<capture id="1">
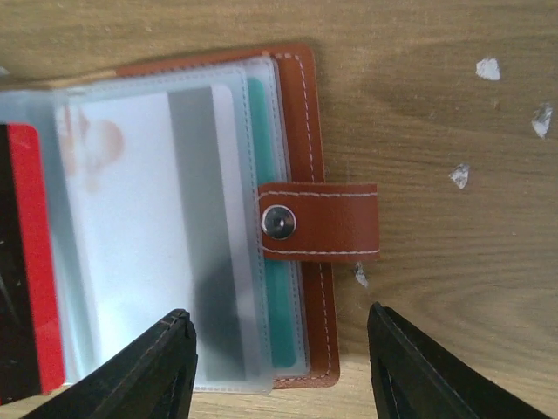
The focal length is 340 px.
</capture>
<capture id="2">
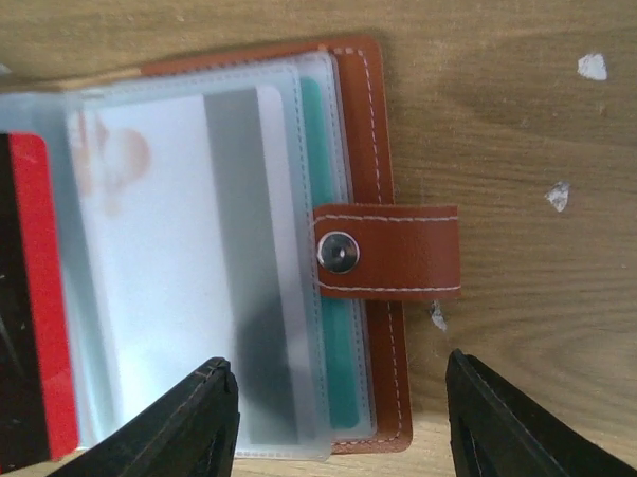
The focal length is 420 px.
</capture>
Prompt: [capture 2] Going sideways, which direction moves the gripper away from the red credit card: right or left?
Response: Right

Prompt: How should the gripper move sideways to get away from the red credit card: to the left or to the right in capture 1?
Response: Right

